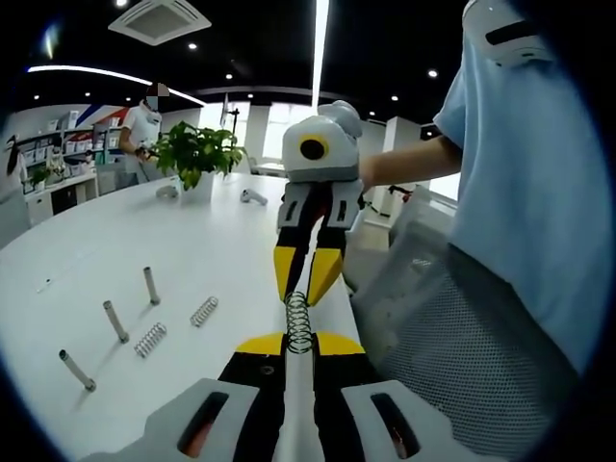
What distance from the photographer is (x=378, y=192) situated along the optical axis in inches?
181.89

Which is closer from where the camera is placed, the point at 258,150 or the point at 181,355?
the point at 181,355

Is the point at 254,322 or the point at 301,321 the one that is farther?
the point at 254,322

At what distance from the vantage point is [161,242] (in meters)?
0.394

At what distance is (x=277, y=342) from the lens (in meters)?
0.093

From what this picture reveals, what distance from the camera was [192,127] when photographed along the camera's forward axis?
65.1 centimetres

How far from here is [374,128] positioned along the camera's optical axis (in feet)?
15.623

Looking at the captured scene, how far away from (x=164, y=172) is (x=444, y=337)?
3.254 ft

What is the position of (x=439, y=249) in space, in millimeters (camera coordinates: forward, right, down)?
(222, 177, 13)

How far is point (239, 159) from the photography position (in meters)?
0.815

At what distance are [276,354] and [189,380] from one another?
154mm

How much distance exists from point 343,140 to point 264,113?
19.420 feet

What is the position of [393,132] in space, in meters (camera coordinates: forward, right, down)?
(3.860, 2.057, -2.460)

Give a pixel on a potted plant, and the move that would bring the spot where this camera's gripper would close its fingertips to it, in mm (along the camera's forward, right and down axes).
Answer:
(197,148), offset (502, -387, -391)

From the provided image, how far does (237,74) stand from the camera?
346.7 centimetres

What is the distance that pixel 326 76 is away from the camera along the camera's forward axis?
325.0 cm

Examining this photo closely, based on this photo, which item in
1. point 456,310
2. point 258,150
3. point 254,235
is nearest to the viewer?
point 456,310

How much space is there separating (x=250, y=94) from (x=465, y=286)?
6.282 metres
